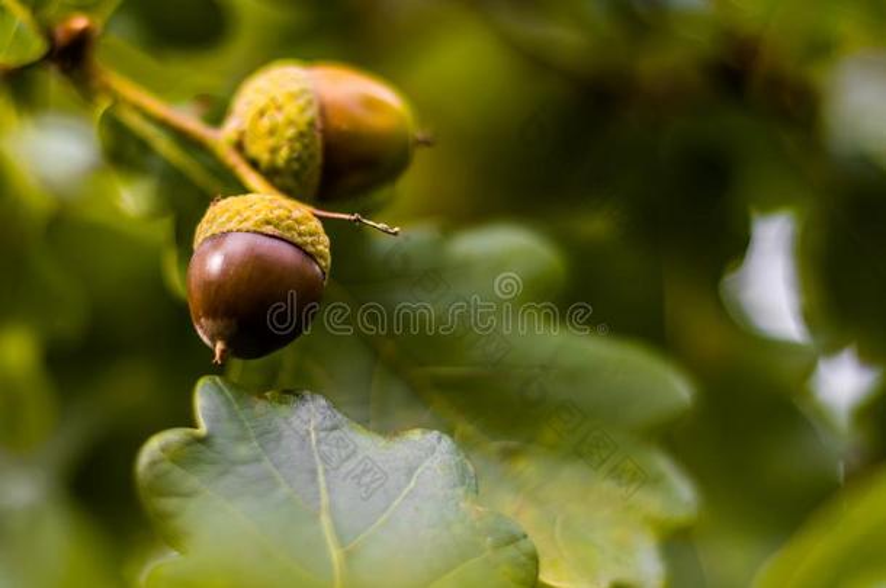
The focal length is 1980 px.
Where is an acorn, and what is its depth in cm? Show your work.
Location: (321, 129)
Edges: (228, 112), (420, 141)
Size in the image = sqrt((420 - 228)**2 + (141 - 112)**2) = 194 px
Actual size ~ 2.4 cm
Distance from the camera = focal length * actual size / size in the image = 1980 * 2.4 / 194 = 24.5 cm
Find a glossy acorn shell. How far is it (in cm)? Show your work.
Location: (252, 294)
Edges: (189, 302), (324, 280)
Size in the image = sqrt((324 - 189)**2 + (302 - 280)**2) = 137 px
Actual size ~ 1.5 cm
Distance from the camera = focal length * actual size / size in the image = 1980 * 1.5 / 137 = 21.7 cm
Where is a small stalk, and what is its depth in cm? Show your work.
Location: (164, 113)
Edges: (54, 41), (397, 233)
Size in the image = sqrt((397 - 54)**2 + (233 - 41)**2) = 393 px
Actual size ~ 4.9 cm
Distance from the camera = focal length * actual size / size in the image = 1980 * 4.9 / 393 = 24.7 cm
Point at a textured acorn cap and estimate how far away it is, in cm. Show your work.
Location: (279, 127)
Edges: (265, 66), (297, 196)
Size in the image = sqrt((297 - 265)**2 + (196 - 66)**2) = 134 px
Actual size ~ 1.7 cm
Distance from the camera = focal length * actual size / size in the image = 1980 * 1.7 / 134 = 25.1 cm
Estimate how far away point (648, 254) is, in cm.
31.5
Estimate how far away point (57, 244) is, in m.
0.30
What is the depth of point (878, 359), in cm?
30.3
